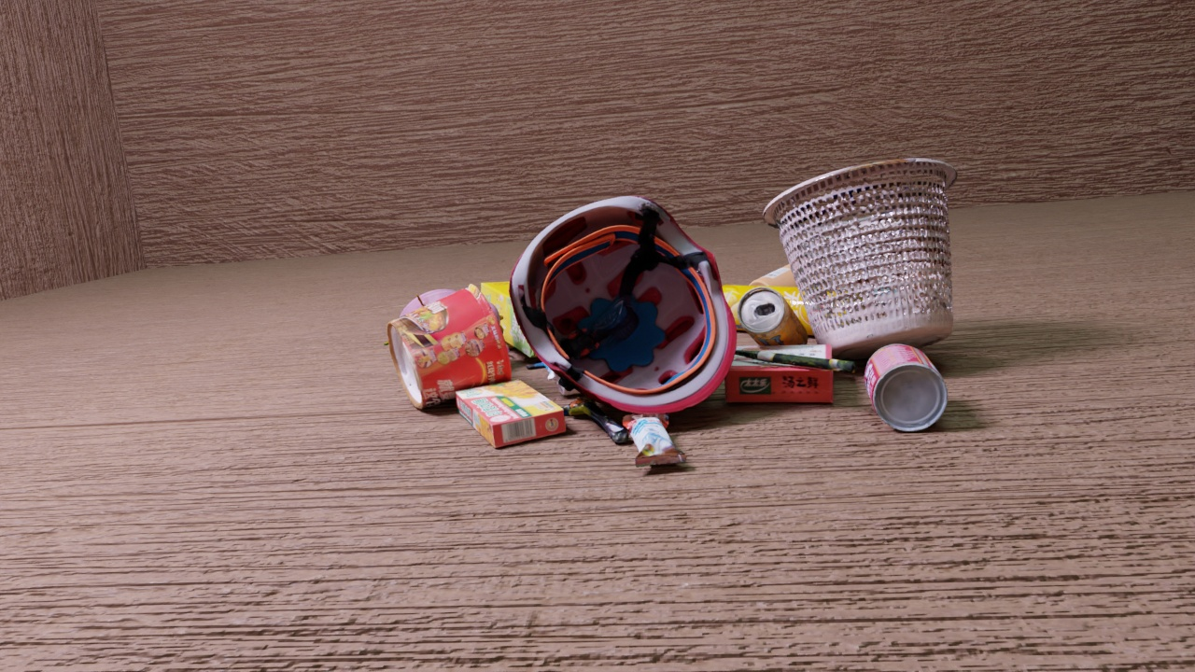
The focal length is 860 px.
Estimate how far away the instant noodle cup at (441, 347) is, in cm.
101.1
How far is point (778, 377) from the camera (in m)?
0.911
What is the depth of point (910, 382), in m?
0.789
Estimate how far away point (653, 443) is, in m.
0.772
